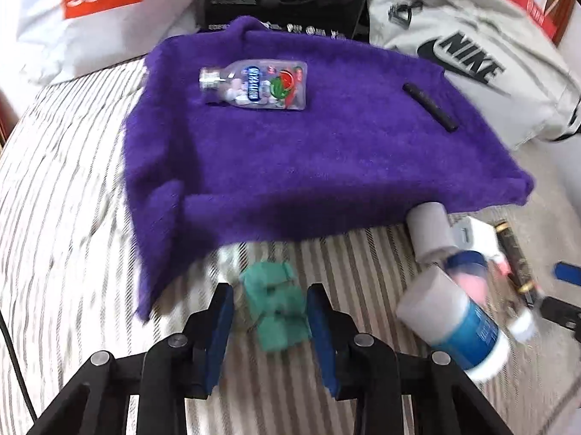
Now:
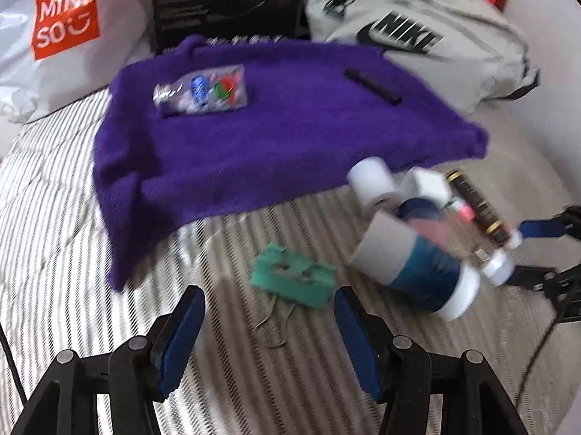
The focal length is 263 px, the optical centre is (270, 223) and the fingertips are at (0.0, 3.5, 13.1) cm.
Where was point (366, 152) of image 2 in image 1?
[422, 188]
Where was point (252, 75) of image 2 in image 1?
[310, 73]
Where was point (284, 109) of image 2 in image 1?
[340, 119]
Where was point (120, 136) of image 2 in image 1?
[158, 126]
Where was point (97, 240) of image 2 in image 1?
[119, 246]
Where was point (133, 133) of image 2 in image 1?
[172, 124]
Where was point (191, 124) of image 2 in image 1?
[238, 119]
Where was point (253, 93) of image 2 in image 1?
[310, 95]
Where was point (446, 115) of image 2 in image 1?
[499, 156]
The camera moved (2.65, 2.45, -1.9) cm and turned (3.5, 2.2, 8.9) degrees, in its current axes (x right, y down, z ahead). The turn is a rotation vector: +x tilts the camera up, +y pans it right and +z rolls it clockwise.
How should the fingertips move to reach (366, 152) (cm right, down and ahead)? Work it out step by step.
Match in image 1: (422, 188)
Lens distortion: too large to triangulate
Estimated depth ≈ 16.4 cm
Right of the camera ≈ 6.5 cm
Down from the camera ≈ -4.8 cm
Offset = (right, down, depth) - fingertips = (6.5, -4.8, 16.4) - (0.0, 3.5, 13.1) = (6.5, -8.3, 3.3) cm
If I closed now, would that point be between the fingertips? no
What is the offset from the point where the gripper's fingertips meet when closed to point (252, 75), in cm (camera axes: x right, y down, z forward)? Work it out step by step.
Match in image 1: (310, 73)
Lens distortion: too large to triangulate
Estimated depth ≈ 26.6 cm
Right of the camera ≈ -2.0 cm
Down from the camera ≈ -16.9 cm
Offset = (right, down, depth) - fingertips = (-2.0, -16.9, 26.6) - (0.0, 3.5, 13.1) = (-2.0, -20.4, 13.5) cm
If I closed now, would that point be between the fingertips? no
